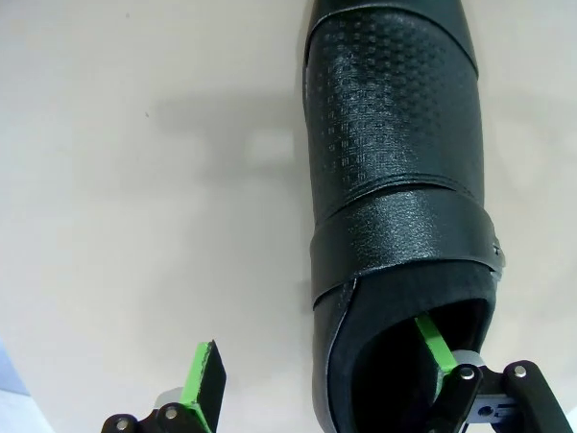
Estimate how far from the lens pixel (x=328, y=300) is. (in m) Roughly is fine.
0.11m

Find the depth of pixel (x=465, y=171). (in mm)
117mm

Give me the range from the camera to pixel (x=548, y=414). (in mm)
61mm

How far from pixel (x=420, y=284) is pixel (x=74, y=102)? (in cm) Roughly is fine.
19cm

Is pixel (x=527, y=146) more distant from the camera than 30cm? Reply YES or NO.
NO

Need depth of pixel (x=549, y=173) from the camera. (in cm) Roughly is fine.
19cm

